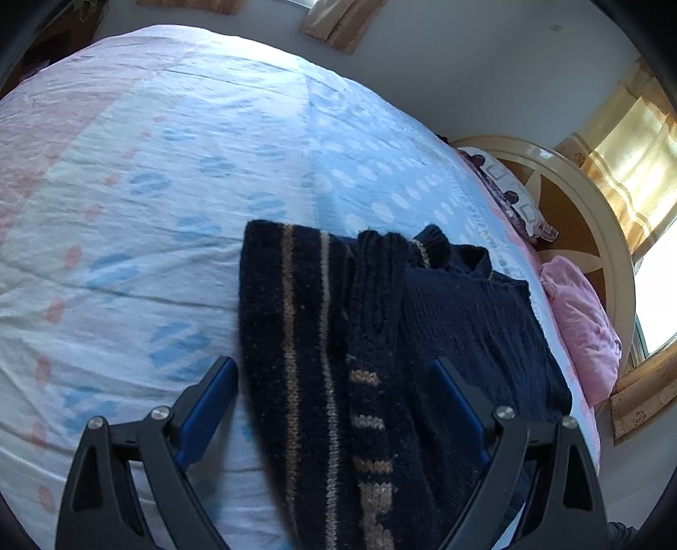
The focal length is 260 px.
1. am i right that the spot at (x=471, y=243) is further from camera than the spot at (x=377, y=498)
Yes.
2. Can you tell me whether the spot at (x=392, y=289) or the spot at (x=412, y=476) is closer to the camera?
The spot at (x=412, y=476).
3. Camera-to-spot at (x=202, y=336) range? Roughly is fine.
112 millimeters.
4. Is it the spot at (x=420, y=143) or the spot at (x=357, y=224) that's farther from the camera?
The spot at (x=420, y=143).
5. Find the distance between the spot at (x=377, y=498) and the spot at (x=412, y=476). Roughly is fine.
19 millimeters.
